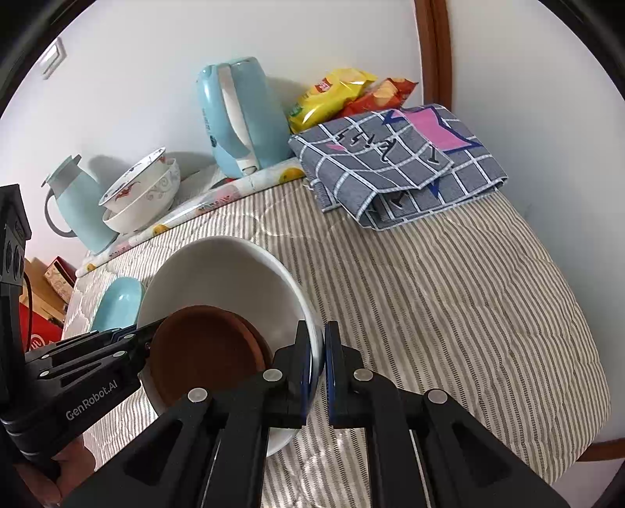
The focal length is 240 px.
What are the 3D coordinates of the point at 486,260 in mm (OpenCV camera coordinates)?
(187, -7, 218)

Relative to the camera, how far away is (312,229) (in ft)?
0.950

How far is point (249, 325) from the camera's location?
119 millimetres

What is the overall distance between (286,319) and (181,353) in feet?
0.212

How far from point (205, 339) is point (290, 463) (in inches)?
5.27

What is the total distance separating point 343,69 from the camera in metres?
0.332

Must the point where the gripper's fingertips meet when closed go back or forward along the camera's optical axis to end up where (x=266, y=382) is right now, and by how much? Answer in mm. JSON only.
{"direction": "back", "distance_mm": 56}

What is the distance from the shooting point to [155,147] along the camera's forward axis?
0.404m

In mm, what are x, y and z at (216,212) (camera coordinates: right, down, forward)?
(-160, -87, 355)

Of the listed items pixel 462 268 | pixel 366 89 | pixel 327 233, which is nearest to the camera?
pixel 462 268

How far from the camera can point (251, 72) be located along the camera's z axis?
26.6 centimetres

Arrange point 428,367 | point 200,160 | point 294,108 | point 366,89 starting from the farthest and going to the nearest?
point 200,160, point 294,108, point 366,89, point 428,367

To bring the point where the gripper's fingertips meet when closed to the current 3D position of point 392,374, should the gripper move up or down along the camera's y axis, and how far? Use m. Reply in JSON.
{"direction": "down", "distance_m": 0.053}

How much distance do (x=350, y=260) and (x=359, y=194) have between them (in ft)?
0.230

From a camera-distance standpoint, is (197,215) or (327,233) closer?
(327,233)

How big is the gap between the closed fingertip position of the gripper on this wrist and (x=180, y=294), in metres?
0.094

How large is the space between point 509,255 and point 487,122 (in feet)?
1.064

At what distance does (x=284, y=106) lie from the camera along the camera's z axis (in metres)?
0.422

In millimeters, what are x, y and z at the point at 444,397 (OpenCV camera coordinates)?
(42, 43, 62)

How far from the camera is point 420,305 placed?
0.686 feet

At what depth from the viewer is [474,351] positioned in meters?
0.171

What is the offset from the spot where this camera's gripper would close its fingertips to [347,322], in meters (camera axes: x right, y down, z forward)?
(0.026, 0.015, 0.086)

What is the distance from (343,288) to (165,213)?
0.362m

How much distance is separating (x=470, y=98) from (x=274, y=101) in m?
0.404

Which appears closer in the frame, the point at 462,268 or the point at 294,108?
the point at 462,268

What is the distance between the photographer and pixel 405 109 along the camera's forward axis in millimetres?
297

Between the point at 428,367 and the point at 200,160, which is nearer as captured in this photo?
the point at 428,367
